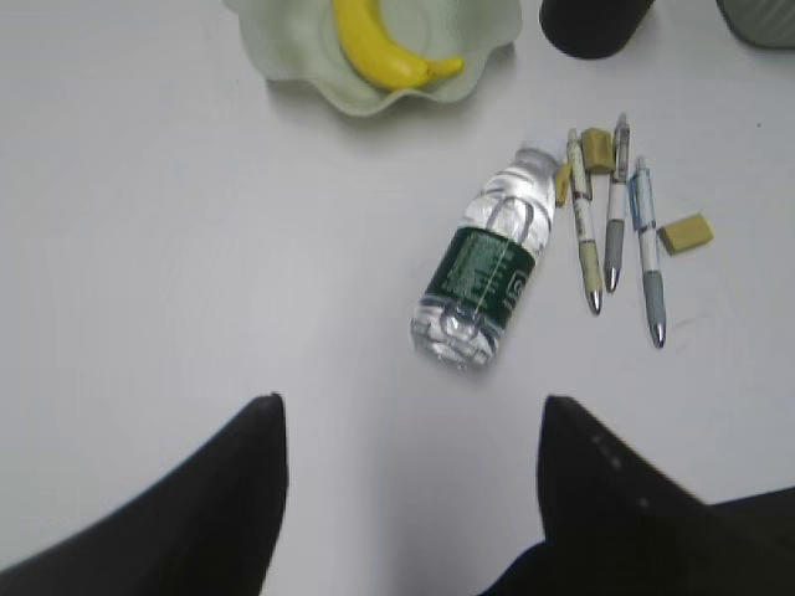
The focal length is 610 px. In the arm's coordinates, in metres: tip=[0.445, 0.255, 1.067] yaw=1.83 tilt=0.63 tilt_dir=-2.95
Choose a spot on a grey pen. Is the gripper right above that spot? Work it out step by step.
Grey pen: pixel (641, 201)
Going straight down, the gripper lands at: (380, 441)
Gap right in the picture ≈ 0.189 m
Gap up in the picture ≈ 0.173 m
Picture right, in the arm's axes = (cos(yaw), sin(yaw)) = (cos(1.83), sin(1.83)) = (-0.256, 0.967)
Picture up, in the arm's axes = (-sin(yaw), cos(yaw)) = (-0.967, -0.256)
Move = gap right × picture right + gap up × picture up = 0.189 × (-0.256, 0.967) + 0.173 × (-0.967, -0.256) = (-0.216, 0.138) m
New position = tip + move = (0.445, 0.255) + (-0.216, 0.138) = (0.229, 0.393) m
Distance to move = √((-0.216)² + 0.138²) = 0.256 m
Lined up (within 0.02 m)? 0.256 ≥ 0.02, so no
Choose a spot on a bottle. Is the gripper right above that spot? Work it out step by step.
Bottle: pixel (467, 303)
Going straight down, the gripper lands at: (380, 441)
Gap right in the picture ≈ 0.051 m
Gap up in the picture ≈ 0.083 m
Picture right, in the arm's axes = (cos(yaw), sin(yaw)) = (cos(1.83), sin(1.83)) = (-0.256, 0.967)
Picture up, in the arm's axes = (-sin(yaw), cos(yaw)) = (-0.967, -0.256)
Move = gap right × picture right + gap up × picture up = 0.051 × (-0.256, 0.967) + 0.083 × (-0.967, -0.256) = (-0.093, 0.028) m
New position = tip + move = (0.445, 0.255) + (-0.093, 0.028) = (0.352, 0.283) m
Distance to move = √((-0.093)² + 0.028²) = 0.097 m
Lined up (within 0.02 m)? 0.097 ≥ 0.02, so no
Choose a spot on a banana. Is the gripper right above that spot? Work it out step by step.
Banana: pixel (385, 62)
Going straight down, the gripper lands at: (380, 441)
Gap right in the picture ≈ -0.001 m
Gap up in the picture ≈ 0.264 m
Picture right, in the arm's axes = (cos(yaw), sin(yaw)) = (cos(1.83), sin(1.83)) = (-0.256, 0.967)
Picture up, in the arm's axes = (-sin(yaw), cos(yaw)) = (-0.967, -0.256)
Move = gap right × picture right + gap up × picture up = -0.001 × (-0.256, 0.967) + 0.264 × (-0.967, -0.256) = (-0.255, -0.069) m
New position = tip + move = (0.445, 0.255) + (-0.255, -0.069) = (0.190, 0.186) m
Distance to move = √((-0.255)² + (-0.069)²) = 0.264 m
Lined up (within 0.02 m)? 0.264 ≥ 0.02, so no
